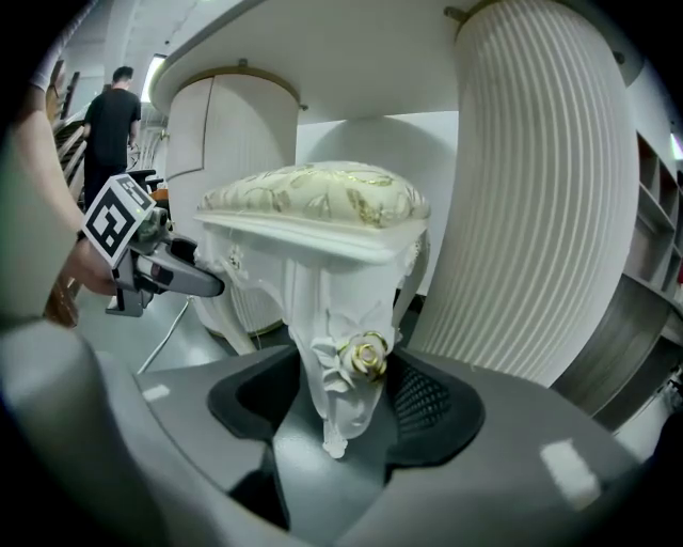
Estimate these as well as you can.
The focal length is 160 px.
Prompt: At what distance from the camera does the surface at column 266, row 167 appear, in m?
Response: 0.33

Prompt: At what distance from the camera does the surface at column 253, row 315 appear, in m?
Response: 0.44

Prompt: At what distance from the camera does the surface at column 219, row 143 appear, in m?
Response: 0.24

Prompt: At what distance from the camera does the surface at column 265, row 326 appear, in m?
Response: 0.47

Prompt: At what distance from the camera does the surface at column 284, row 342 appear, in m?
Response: 0.47

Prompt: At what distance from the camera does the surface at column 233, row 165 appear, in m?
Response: 0.27

